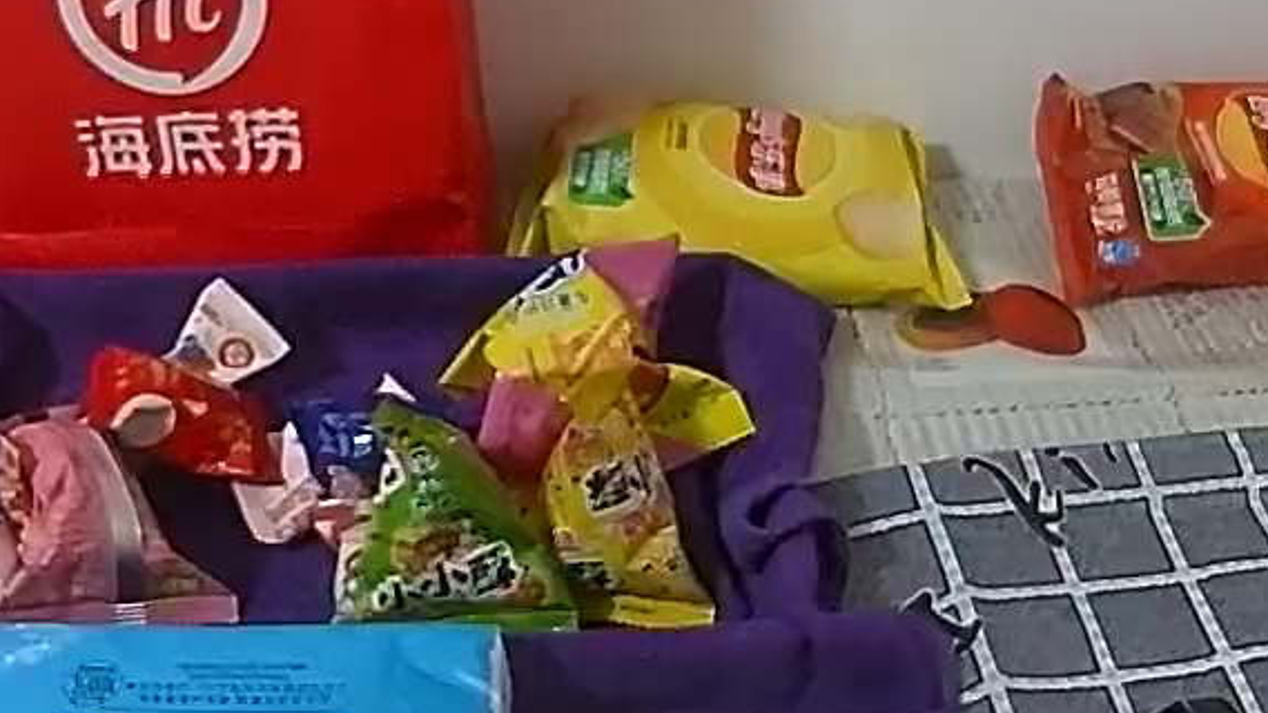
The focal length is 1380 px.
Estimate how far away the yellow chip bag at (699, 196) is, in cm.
58.8
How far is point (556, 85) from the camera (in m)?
0.640
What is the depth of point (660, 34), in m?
0.627
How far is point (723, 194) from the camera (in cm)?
57.0
